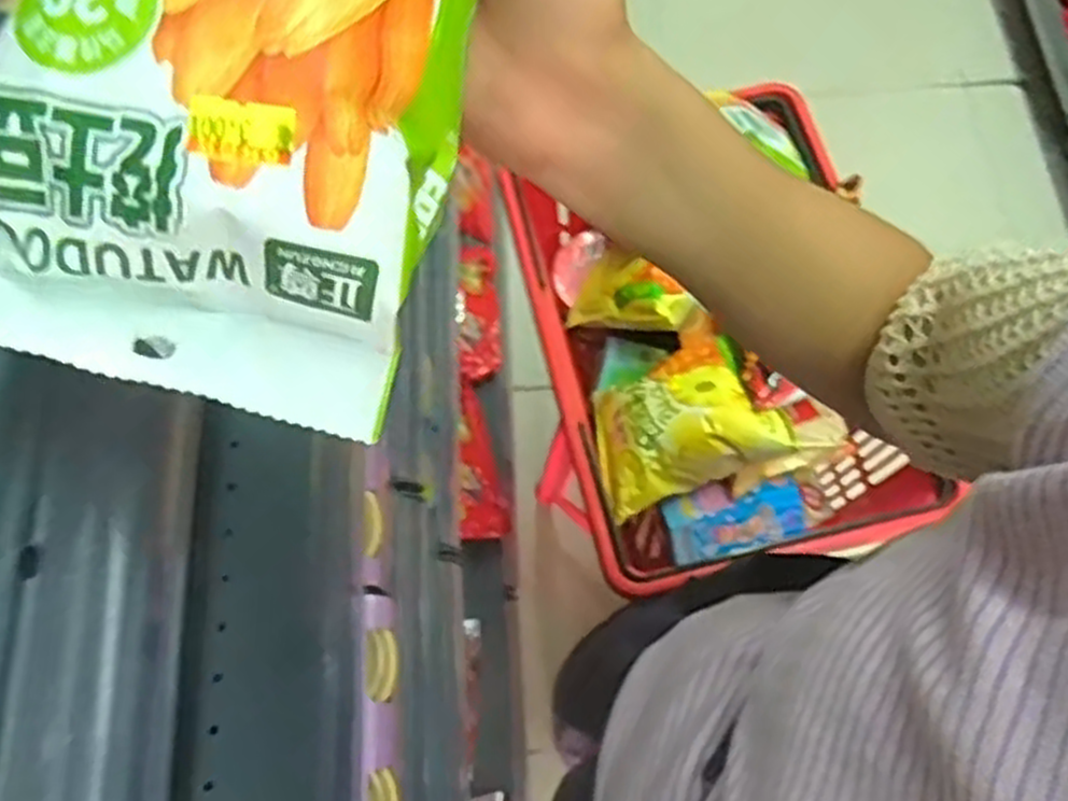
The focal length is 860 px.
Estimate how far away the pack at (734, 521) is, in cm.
84.1
